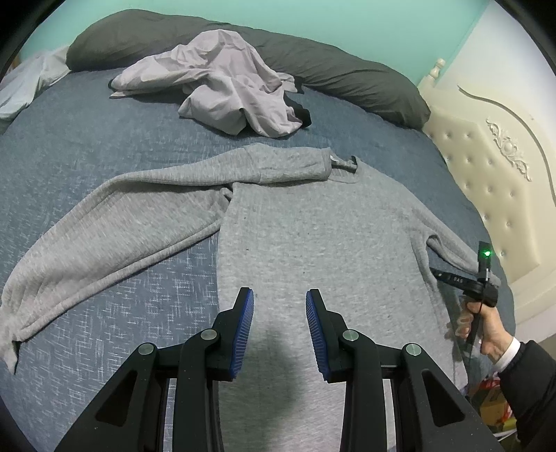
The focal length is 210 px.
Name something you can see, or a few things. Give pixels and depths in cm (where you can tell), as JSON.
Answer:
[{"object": "grey knit sweater", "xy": [313, 226], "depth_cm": 33.3}, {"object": "long dark grey pillow", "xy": [348, 77], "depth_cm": 69.5}, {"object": "crumpled pale lilac garment", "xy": [226, 90], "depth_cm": 31.8}, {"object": "blue bedspread", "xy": [70, 139]}, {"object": "cream tufted headboard", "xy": [487, 167]}]

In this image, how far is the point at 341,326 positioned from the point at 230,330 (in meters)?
0.05

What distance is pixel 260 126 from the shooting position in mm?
406

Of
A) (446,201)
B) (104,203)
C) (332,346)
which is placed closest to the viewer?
(332,346)

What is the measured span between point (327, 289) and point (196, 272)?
17.4cm

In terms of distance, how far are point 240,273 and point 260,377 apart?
0.12 meters

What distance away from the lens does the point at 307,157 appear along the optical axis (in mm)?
368

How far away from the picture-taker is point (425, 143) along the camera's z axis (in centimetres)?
87.4

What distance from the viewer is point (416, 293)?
34.4 centimetres

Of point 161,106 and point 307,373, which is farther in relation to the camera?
point 161,106

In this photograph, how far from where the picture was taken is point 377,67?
736 mm

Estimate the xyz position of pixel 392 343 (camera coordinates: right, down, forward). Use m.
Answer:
(0.179, 0.170, 0.273)

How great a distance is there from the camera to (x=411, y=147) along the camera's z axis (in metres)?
0.80

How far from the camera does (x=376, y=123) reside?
778 millimetres

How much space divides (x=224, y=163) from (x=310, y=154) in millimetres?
167

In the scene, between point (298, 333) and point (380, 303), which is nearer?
point (298, 333)

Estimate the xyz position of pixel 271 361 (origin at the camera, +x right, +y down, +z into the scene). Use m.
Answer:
(-0.008, 0.141, 0.211)

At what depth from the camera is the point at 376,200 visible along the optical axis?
43.0 centimetres
